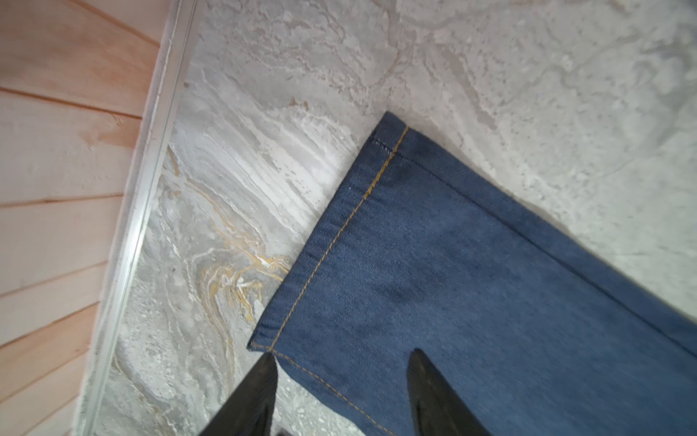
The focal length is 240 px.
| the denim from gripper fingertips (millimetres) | 70 |
